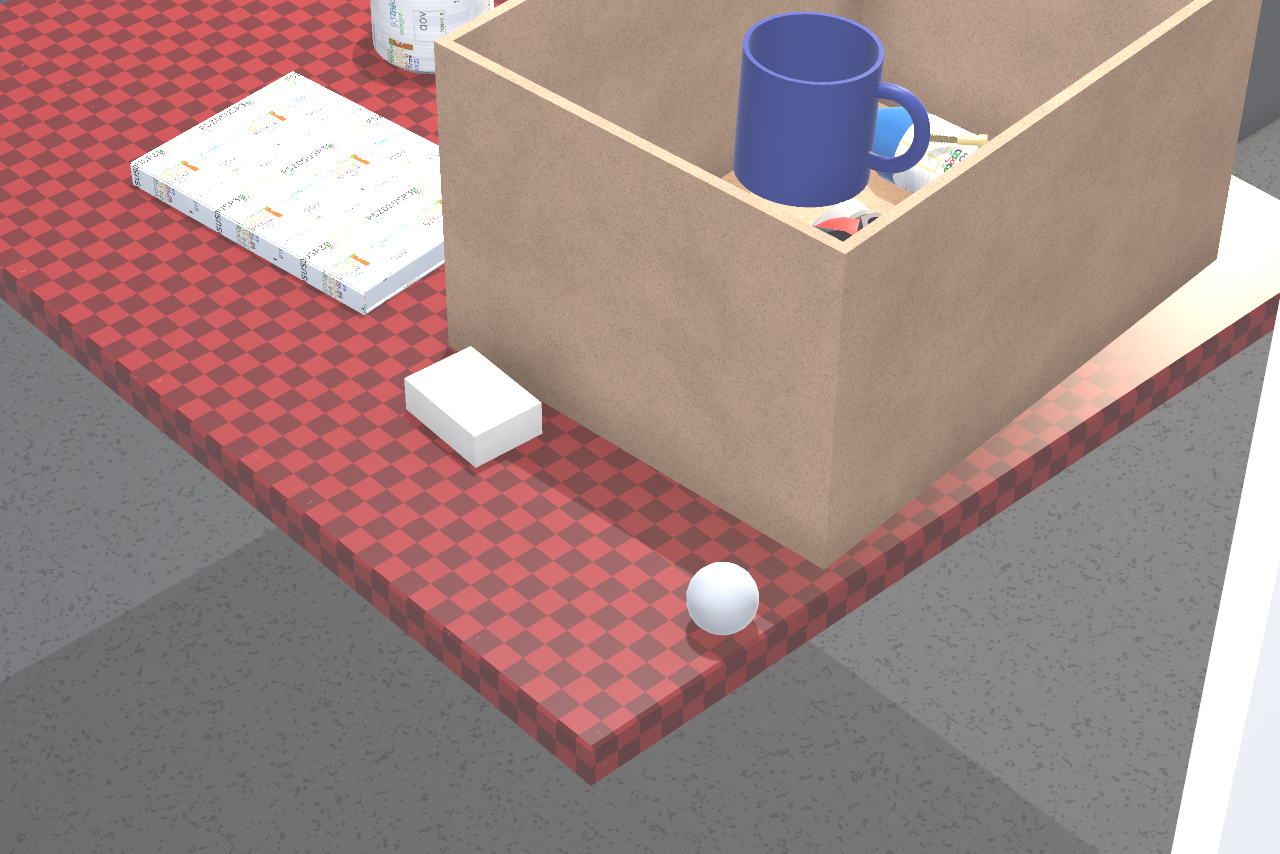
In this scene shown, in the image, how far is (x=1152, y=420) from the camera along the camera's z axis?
2.76 meters

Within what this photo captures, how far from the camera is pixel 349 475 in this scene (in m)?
1.60

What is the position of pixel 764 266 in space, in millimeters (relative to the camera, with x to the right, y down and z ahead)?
(66, -85, 1445)

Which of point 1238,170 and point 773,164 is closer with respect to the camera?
point 773,164

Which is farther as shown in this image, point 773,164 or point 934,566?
point 934,566

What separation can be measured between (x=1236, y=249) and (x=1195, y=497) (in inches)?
36.65

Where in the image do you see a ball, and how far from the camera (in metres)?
(722, 598), 1.470 metres

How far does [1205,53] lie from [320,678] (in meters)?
1.15

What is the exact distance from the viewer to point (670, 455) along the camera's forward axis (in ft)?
5.20

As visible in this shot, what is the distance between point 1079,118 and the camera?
5.011 ft

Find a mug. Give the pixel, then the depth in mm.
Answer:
(815,120), 1604 mm

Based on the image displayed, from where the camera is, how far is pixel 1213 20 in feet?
5.26

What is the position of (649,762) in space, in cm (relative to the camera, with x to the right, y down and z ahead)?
(0.8, 29.4, 239.8)

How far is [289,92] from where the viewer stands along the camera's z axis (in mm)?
1877

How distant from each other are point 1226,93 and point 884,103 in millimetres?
300

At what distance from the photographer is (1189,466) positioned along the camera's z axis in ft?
8.88

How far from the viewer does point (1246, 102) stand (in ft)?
10.19

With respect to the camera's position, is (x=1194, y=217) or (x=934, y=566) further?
(x=934, y=566)

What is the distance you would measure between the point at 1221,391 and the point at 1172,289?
109.8cm
